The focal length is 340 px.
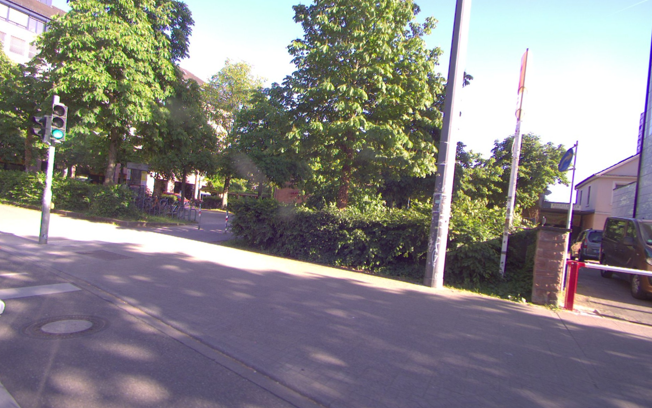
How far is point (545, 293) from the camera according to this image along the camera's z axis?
701cm

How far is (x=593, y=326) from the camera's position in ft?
18.9

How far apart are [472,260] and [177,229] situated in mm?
11436

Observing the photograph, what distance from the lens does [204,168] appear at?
28.6m

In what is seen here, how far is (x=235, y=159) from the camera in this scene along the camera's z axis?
2507 centimetres

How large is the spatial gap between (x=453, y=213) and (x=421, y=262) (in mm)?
1544

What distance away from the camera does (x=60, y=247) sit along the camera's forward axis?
8454 millimetres

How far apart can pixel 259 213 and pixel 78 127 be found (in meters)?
9.23

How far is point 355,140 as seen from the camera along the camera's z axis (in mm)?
10334

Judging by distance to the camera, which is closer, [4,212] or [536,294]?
[536,294]

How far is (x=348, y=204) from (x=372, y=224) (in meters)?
2.90

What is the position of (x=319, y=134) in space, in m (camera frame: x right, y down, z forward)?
(-0.19, -1.84, 9.60)

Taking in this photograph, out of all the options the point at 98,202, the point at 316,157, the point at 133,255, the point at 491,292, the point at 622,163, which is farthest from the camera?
the point at 622,163

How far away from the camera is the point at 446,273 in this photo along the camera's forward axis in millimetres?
8667

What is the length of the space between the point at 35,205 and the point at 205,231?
29.8 feet

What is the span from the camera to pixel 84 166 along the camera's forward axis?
120 feet

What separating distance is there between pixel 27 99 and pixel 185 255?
59.3 feet

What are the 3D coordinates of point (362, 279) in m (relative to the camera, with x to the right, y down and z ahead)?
(0.85, 1.68, 7.98)

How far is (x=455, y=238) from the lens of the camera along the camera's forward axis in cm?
840

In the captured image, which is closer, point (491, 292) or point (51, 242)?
point (491, 292)

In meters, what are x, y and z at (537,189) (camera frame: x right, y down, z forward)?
(19.65, -1.25, 31.93)

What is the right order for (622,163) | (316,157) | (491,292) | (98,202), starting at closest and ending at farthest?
(491,292) < (316,157) < (98,202) < (622,163)

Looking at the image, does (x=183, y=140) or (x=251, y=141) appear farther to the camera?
(x=251, y=141)
